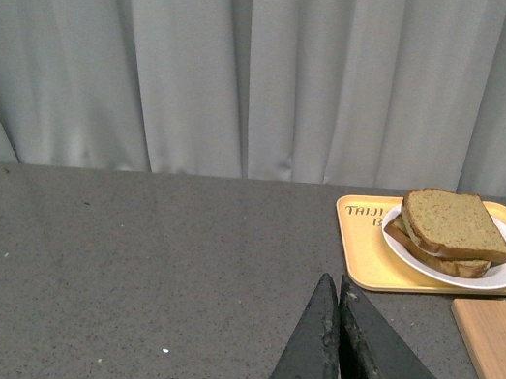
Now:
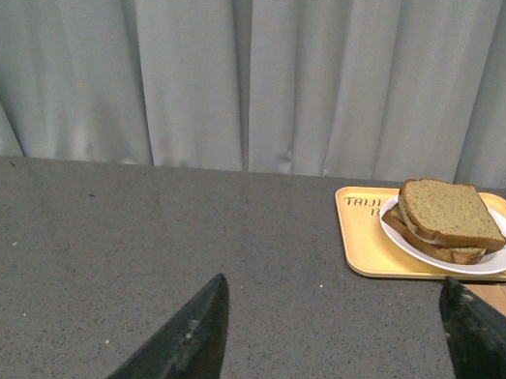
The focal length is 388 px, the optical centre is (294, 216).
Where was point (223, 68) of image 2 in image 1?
[222, 73]
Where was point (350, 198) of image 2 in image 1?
[352, 207]
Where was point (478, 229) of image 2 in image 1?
[483, 241]
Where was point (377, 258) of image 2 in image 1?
[380, 271]
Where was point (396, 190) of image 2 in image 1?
[398, 199]
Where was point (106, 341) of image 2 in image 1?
[99, 360]
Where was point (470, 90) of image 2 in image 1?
[475, 97]
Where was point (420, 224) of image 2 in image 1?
[424, 237]
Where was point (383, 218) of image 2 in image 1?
[386, 229]
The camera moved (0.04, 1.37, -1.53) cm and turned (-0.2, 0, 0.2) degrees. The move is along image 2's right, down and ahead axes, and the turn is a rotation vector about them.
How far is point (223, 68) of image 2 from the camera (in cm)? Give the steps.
In image 1: (222, 73)
Lens distortion: small
Without the rotation = (222, 73) rotated by (0.2, 0, -0.2) degrees = (221, 72)
Parallax in y = 72 - 68 = 4 px, too small to triangulate
Estimated depth ≈ 63.9 cm
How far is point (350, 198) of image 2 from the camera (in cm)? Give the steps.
In image 1: (352, 207)
Lens distortion: small
Without the rotation = (352, 207) rotated by (0.2, 0, -0.2) degrees = (352, 205)
Parallax in y = 205 - 198 = 7 px, too small to triangulate
Estimated depth ≈ 68.0 cm
